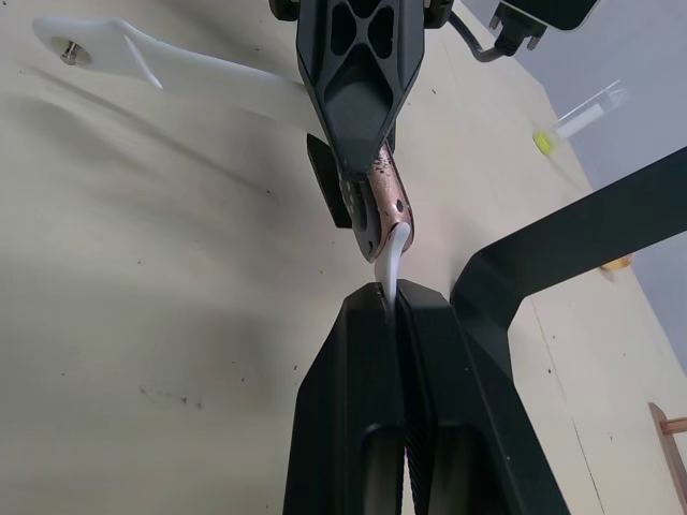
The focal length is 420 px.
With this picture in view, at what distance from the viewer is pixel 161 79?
0.126 meters

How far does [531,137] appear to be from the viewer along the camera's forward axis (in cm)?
57.6

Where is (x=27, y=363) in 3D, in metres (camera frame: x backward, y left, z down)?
(-0.104, 0.078, 0.028)

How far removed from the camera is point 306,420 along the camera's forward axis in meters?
0.063

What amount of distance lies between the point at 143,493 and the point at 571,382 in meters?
0.296

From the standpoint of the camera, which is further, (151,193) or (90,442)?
(151,193)

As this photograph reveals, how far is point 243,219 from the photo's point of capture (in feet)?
0.562

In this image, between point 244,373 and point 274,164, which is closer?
point 244,373

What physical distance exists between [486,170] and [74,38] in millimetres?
345

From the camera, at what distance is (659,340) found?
0.528m

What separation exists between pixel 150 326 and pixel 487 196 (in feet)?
1.011

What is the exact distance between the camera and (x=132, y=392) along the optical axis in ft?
0.381

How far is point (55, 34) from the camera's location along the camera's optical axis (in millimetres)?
125

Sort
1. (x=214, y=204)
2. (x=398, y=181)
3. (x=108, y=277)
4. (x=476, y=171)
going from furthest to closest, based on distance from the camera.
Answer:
(x=476, y=171)
(x=214, y=204)
(x=108, y=277)
(x=398, y=181)

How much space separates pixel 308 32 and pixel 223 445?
114mm

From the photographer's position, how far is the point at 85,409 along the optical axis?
0.352 ft

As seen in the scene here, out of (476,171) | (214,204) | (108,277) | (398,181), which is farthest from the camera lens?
(476,171)

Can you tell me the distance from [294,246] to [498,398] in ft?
0.425

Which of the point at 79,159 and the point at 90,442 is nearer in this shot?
the point at 90,442

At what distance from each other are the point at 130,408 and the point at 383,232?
0.277ft

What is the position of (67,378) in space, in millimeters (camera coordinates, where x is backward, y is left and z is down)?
(-108, 71, 33)

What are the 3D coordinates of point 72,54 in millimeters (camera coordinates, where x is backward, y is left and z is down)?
(-129, 83, -61)

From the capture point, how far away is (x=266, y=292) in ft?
0.531
